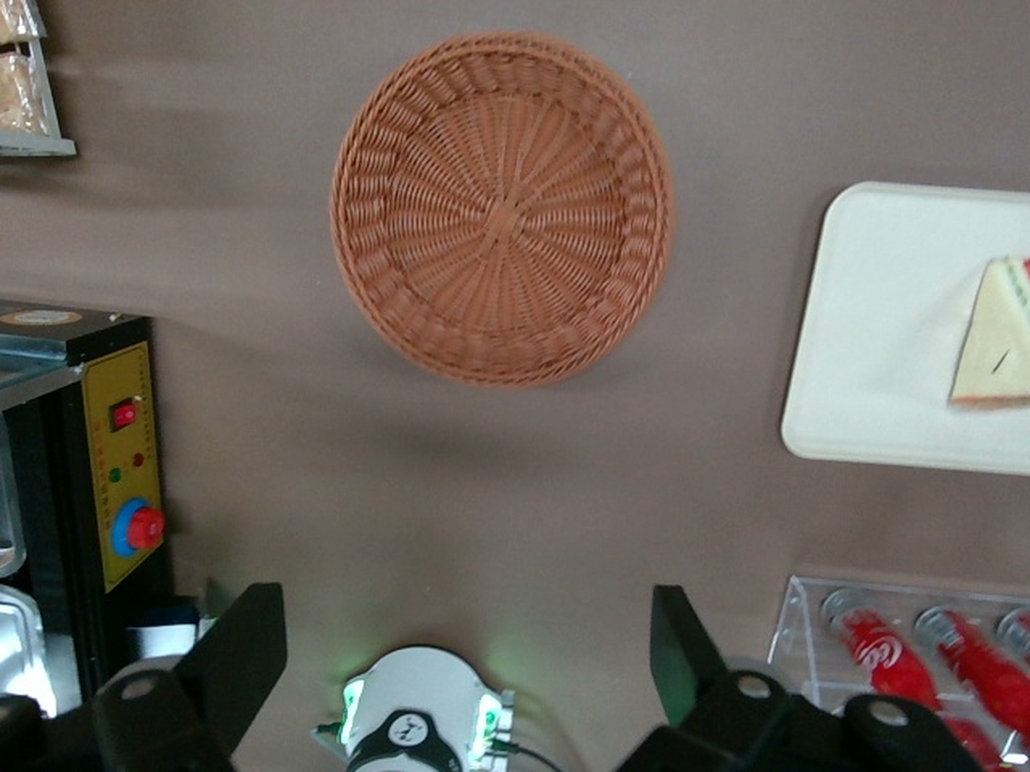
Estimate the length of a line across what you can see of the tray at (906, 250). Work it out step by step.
Physical size ≈ 27.1 cm
Endpoints: (904, 464), (924, 186)
Size in pixels = √((924 - 904)² + (464 - 186)²) = 279 px
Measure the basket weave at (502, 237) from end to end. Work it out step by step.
Physical size ≈ 28.9 cm
Endpoints: (502, 32), (502, 385)
Size in pixels = 385 - 32 = 353 px
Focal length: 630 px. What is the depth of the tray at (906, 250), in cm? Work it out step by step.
Distance from the camera = focal length · physical size / size in pixels = 630 · 27.1 / 279 = 61.2 cm
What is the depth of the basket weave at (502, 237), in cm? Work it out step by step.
Distance from the camera = focal length · physical size / size in pixels = 630 · 28.9 / 353 = 51.6 cm
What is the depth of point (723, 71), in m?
0.538
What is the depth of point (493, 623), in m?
0.719
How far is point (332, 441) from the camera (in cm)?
65.8
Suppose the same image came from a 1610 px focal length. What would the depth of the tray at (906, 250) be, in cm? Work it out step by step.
Distance from the camera = focal length · physical size / size in pixels = 1610 · 27.1 / 279 = 156.4 cm
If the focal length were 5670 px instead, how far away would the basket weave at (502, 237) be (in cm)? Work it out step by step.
Distance from the camera = focal length · physical size / size in pixels = 5670 · 28.9 / 353 = 464.2 cm
